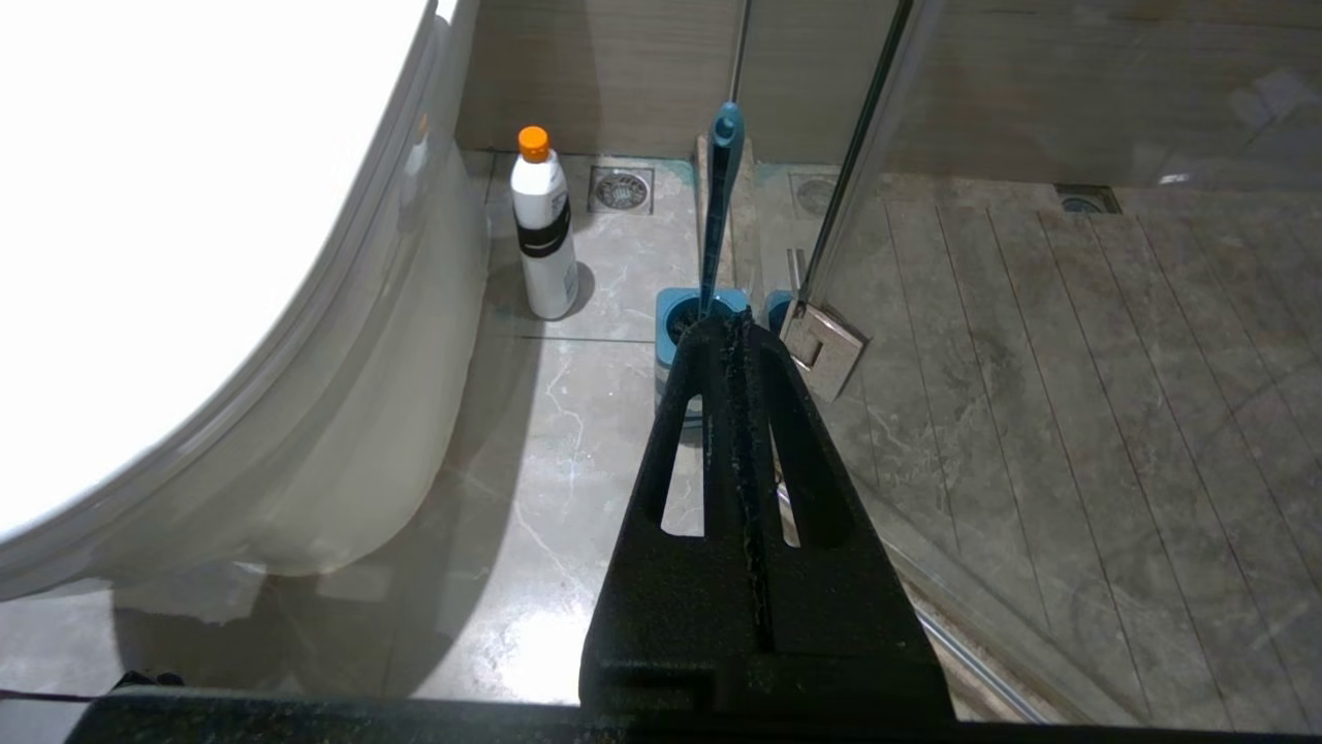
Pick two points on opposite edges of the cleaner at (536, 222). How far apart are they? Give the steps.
True size ≈ 5.6 cm
Endpoints: (517, 225), (570, 219)
Apparent size = √((570 - 517)² + (225 - 219)²) = 53 px
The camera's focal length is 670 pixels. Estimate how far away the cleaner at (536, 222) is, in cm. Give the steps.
Distance from the camera = focal length × true size / apparent size = 670 × 5.6 / 53 = 70.8 cm
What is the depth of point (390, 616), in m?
0.642
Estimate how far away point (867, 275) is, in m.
0.434
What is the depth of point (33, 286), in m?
0.349
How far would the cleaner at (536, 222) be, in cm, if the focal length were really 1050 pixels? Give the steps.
Distance from the camera = focal length × true size / apparent size = 1050 × 5.6 / 53 = 110.9 cm
